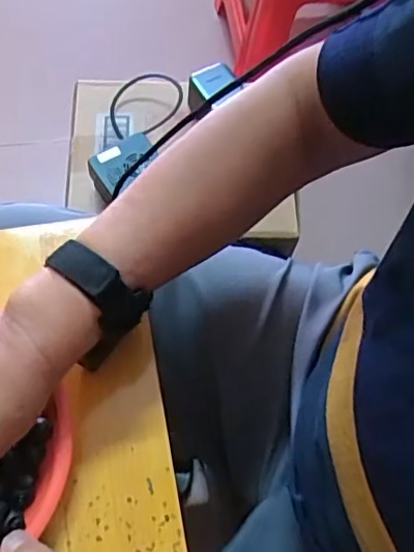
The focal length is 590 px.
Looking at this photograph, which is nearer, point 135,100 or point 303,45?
point 303,45

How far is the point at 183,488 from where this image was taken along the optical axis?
2.758 ft

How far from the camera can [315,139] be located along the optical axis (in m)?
0.375

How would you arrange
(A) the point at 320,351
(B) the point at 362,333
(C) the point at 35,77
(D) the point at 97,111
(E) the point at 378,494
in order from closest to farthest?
(E) the point at 378,494
(B) the point at 362,333
(A) the point at 320,351
(D) the point at 97,111
(C) the point at 35,77

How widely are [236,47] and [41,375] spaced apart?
3.488 ft

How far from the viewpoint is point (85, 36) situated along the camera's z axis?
134.7 centimetres

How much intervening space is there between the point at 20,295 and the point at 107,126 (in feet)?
1.355

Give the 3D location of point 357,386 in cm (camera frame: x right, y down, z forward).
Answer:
(9.7, 7.1, 38.8)

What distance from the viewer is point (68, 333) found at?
0.351m

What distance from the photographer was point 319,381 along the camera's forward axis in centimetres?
46.0

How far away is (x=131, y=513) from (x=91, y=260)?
0.573 ft

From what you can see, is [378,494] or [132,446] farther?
[132,446]

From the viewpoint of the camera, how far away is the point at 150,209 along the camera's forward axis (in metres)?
0.362

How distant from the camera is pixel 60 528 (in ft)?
1.288

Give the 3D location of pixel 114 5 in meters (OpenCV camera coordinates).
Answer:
(-0.208, -0.606, 1.312)

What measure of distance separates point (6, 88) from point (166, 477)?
3.890ft

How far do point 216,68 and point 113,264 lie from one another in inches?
16.13

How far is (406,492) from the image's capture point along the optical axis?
1.083 ft

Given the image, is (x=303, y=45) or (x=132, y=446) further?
(x=132, y=446)

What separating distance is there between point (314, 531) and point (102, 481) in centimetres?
15.9

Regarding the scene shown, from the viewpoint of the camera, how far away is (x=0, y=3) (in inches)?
46.89

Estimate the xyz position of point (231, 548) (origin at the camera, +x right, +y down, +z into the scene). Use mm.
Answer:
(20, 229, 507)

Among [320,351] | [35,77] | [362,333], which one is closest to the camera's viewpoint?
[362,333]
